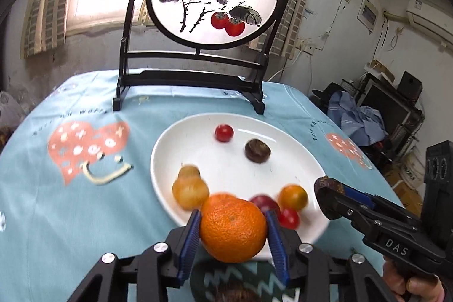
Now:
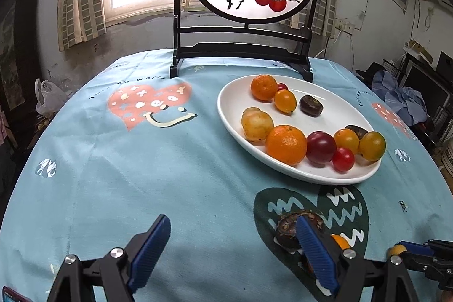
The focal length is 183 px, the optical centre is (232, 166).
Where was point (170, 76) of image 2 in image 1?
[113, 109]
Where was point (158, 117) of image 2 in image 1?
[93, 170]
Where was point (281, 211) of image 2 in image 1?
[218, 282]
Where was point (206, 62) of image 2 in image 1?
[152, 92]
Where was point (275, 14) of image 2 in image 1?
[230, 39]
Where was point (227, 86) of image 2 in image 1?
[165, 132]
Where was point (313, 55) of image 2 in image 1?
[269, 77]
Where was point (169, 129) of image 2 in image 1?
[103, 187]
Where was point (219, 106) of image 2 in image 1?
[151, 165]
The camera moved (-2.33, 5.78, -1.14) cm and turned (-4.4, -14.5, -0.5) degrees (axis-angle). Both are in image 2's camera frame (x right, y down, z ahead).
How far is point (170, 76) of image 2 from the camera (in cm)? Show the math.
Same point in image 1: (113, 109)
Lens distortion: too large to triangulate
Estimated depth ≈ 35.8 cm
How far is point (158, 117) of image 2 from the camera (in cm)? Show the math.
Same point in image 1: (93, 170)
Lens distortion: too large to triangulate
Estimated depth ≈ 24.3 cm
